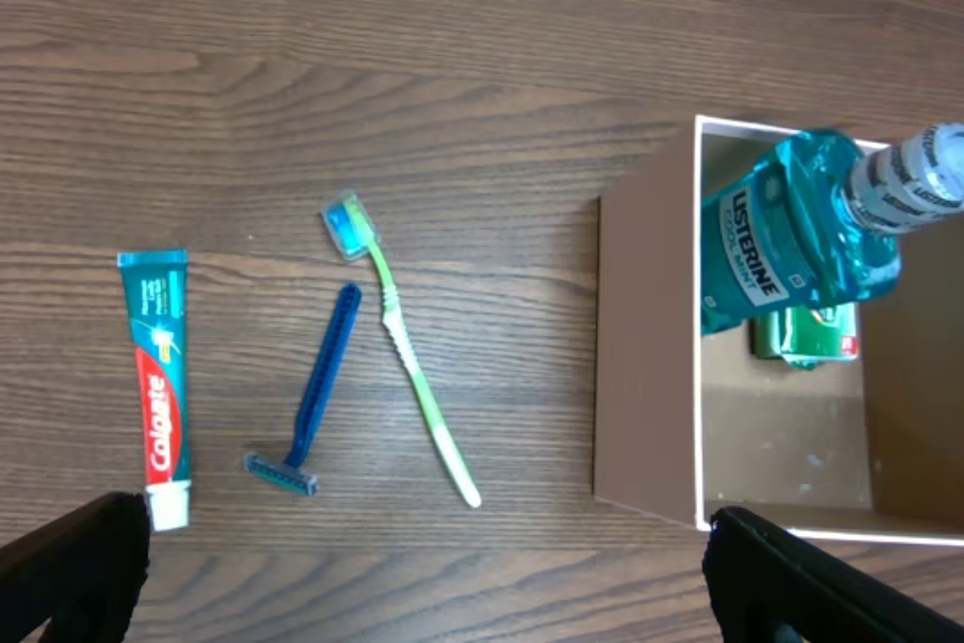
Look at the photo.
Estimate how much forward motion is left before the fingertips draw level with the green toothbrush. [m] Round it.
about 0.25 meters
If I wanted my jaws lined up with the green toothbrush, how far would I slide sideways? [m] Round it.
0.05 meters to the left
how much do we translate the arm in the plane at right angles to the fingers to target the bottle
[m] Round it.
0.16 meters to the right, 0.00 meters up
